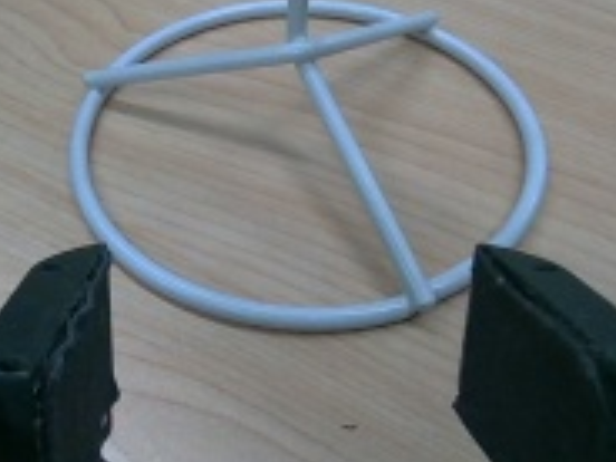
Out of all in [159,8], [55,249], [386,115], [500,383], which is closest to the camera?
[500,383]

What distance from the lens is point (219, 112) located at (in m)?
0.22

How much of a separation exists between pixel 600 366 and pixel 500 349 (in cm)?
2.0

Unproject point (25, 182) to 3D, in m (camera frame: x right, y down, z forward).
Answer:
(-0.081, -0.014, 0.200)

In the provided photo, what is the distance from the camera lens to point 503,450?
0.09 meters

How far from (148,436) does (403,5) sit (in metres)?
0.18

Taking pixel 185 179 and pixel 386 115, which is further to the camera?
pixel 386 115

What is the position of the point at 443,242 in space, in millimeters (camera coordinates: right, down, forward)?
(34, 3, 194)

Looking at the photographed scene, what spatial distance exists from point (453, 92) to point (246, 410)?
0.416 feet

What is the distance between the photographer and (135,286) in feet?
0.59

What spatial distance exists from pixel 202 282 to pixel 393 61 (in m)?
0.11

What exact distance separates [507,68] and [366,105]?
0.05 metres

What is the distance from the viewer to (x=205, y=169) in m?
0.21

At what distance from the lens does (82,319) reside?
0.08 meters

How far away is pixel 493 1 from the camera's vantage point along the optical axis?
0.27m

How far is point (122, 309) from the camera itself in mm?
174

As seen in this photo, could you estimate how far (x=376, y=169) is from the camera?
8.29 inches

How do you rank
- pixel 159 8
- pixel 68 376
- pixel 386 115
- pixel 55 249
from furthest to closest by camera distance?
pixel 159 8
pixel 386 115
pixel 55 249
pixel 68 376

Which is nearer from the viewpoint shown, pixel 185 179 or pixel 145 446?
pixel 145 446

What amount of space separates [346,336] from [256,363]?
2.3cm

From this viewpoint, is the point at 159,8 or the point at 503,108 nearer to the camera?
the point at 503,108

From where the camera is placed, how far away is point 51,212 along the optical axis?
19.3 cm

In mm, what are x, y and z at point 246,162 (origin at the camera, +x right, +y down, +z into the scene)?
(-18, -20, 210)
